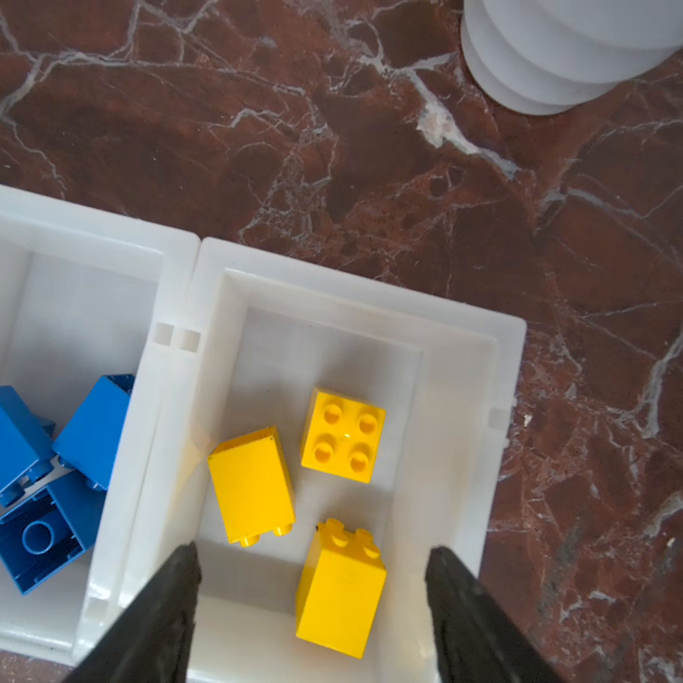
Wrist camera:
### Once the picture is given a quarter turn to the right, is the blue brick at pixel [46, 532] positioned lower or higher than the small yellow brick at pixel [342, 432]?
Higher.

### If you widened the canvas to add room next to the blue brick at pixel [46, 532] on the side away from the small yellow brick at pixel [342, 432], which edge would you extend, left or right?
Left.

